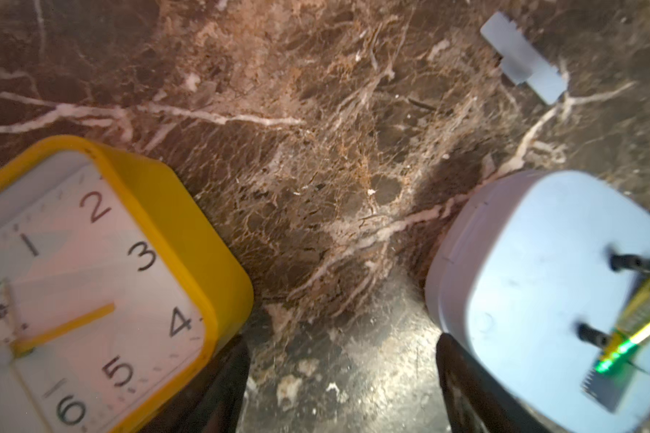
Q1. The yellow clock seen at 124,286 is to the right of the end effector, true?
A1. No

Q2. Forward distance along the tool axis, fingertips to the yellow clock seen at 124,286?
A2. 1.1 cm

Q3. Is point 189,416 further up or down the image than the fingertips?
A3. Down

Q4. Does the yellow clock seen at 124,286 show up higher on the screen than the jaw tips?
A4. Yes

